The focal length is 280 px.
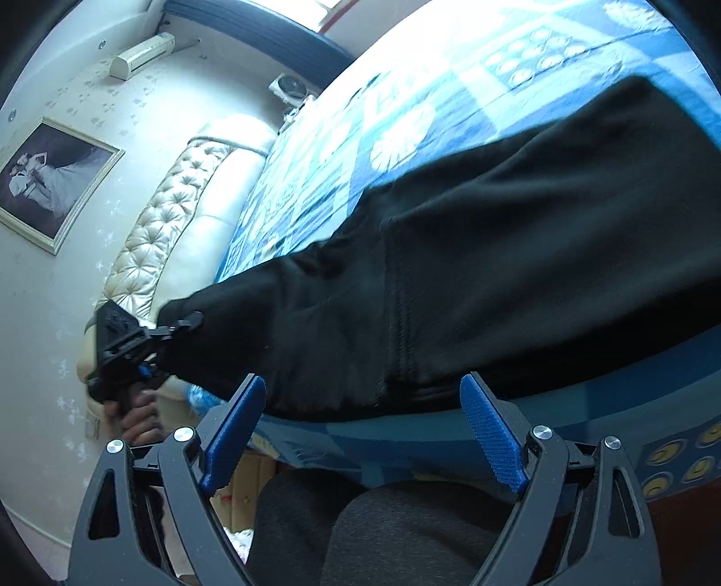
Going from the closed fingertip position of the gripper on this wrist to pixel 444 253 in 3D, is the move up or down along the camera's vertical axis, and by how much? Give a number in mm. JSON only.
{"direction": "up", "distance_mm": 68}

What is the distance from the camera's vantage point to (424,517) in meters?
0.14

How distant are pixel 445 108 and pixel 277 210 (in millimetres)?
575

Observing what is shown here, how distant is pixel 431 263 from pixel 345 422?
0.15 metres

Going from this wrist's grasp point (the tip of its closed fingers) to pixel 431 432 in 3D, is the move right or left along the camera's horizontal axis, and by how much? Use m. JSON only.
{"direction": "right", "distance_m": 0.042}

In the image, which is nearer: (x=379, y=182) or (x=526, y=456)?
(x=526, y=456)

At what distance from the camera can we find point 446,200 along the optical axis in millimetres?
177

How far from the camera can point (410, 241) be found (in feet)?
0.63

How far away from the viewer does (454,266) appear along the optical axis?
165 mm

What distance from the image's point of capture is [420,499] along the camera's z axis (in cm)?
15.7

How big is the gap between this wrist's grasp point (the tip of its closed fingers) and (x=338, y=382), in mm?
99

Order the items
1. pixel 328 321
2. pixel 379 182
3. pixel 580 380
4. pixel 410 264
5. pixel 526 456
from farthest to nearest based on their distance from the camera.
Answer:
1. pixel 379 182
2. pixel 328 321
3. pixel 410 264
4. pixel 580 380
5. pixel 526 456

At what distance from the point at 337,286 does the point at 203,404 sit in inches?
26.89

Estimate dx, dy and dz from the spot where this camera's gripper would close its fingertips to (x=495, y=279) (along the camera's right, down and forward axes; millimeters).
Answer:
(71, -49, 12)

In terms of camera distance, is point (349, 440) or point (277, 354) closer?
point (349, 440)

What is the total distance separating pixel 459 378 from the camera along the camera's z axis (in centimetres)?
14.0

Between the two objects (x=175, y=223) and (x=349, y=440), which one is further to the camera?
(x=175, y=223)

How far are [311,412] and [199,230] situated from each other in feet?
4.16

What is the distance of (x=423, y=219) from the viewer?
18.7 centimetres

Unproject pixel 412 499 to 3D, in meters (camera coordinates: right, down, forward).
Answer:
(0.035, 0.141, 0.158)

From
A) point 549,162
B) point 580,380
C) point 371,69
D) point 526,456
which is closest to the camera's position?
point 526,456

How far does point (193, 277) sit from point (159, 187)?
68.2 centimetres

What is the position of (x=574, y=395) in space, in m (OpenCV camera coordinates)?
(0.106, 0.047, 0.103)

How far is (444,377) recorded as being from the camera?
5.75 inches

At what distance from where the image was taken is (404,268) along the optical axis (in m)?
0.19

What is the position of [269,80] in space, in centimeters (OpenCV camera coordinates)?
(-103.5, -241.4, 214.4)

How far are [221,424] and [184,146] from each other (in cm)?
222.0
